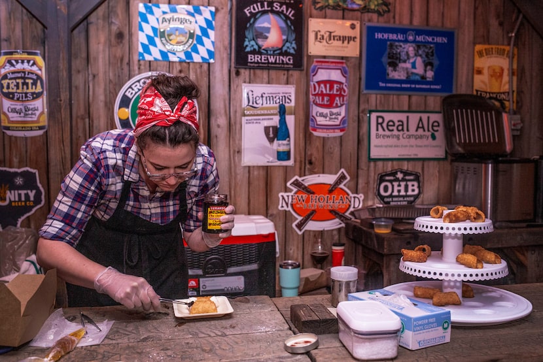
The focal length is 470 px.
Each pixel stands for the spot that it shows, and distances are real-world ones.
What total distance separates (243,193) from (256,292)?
817 mm

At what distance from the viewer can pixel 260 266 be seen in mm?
3195

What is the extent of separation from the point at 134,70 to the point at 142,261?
1638mm

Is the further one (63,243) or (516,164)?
(516,164)

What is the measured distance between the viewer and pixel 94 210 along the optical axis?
218 centimetres

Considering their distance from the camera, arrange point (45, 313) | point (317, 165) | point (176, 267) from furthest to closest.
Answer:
point (317, 165) > point (176, 267) > point (45, 313)

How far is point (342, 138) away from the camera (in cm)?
381

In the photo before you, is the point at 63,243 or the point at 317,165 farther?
the point at 317,165

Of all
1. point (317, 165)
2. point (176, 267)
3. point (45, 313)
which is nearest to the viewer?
point (45, 313)

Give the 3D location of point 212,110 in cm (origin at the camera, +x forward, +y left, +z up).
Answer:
(358, 44, 54)

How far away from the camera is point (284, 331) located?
1.60 meters

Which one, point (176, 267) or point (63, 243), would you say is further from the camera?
point (176, 267)

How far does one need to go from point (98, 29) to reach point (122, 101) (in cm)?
53

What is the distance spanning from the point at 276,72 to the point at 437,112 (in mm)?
1412

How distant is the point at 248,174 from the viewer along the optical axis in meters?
3.66

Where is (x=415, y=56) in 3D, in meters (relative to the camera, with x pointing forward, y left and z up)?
(3.89, -1.18, 1.03)

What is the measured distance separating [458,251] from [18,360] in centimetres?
150

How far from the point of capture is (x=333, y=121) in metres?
3.77

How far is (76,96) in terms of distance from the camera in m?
3.38

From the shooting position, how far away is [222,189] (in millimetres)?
3625

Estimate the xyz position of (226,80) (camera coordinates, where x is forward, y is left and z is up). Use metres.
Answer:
(3.59, 0.34, 0.76)

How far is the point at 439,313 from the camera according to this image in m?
1.47

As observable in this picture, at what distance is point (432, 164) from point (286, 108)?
1347 mm
